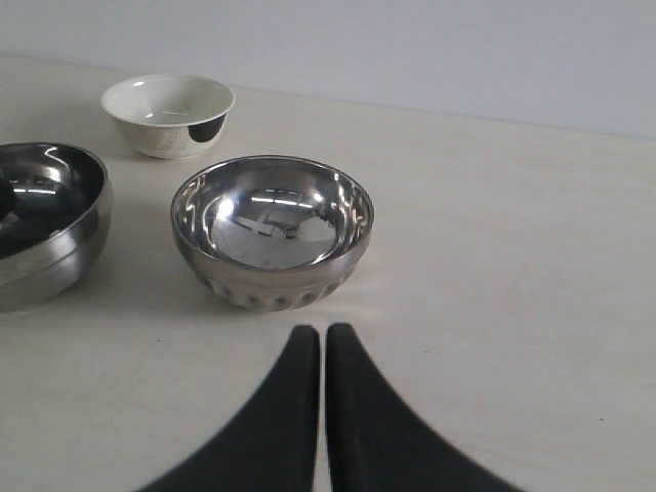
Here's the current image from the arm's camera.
What is the true 3D distance from point (579, 223) to point (179, 330) (centimetres)? Just the number. -> 37
What is the true 3D distance from point (654, 316) to point (281, 68) (centimetres)? Just the number. -> 50
What is the true 3D distance from point (643, 25) to point (73, 226) (centimetres)? Just the number. -> 61
From this vantage point, how far off is point (73, 226) (centimetres)? Just the number. -> 30
Checking: how far is point (579, 223) from my camera right now (centimetres)? Just the number. -> 48
Can you tell how much farther the camera is from point (281, 68) than from point (179, 330) (centimetres)? Just the number. -> 34
In this picture, how far from the camera is point (643, 25) (centimetres)? Just the number. -> 57
